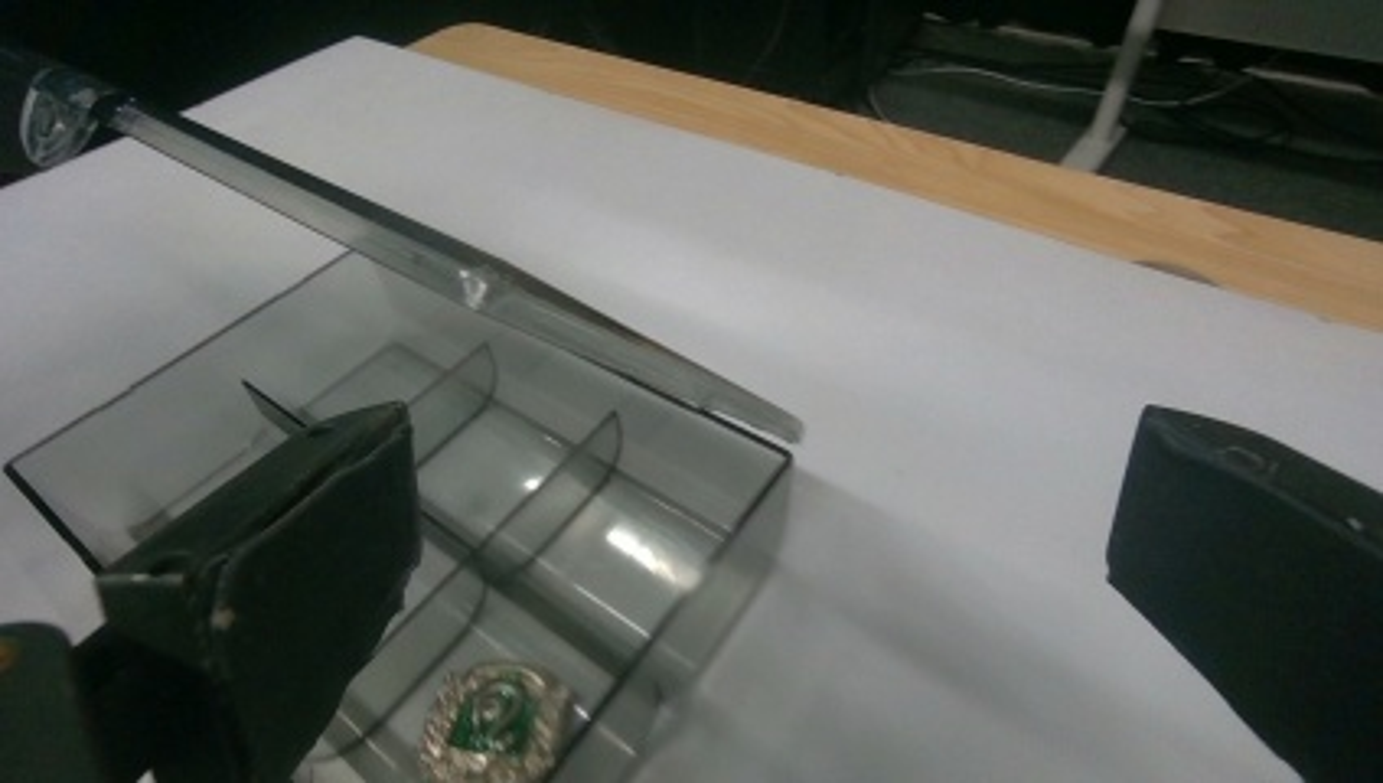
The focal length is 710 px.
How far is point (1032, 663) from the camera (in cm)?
18.4
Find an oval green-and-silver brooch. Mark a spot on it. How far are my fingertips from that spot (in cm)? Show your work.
Where the fingertips would meet: at (746, 432), depth ~ 11.2 cm
Oval green-and-silver brooch: at (500, 709), depth ~ 17.6 cm
Forward = object depth - fingertip depth = 17.6 - 11.2 = 6.4 cm
Right of the fingertips ~ -5.6 cm
Down from the fingertips ~ 7.3 cm
Distance = sqrt(forward**2 + right**2 + down**2) = sqrt(6.4**2 + (-5.6)**2 + 7.3**2) = 11.2 cm
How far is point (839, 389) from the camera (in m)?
0.25
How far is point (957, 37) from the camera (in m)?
1.92
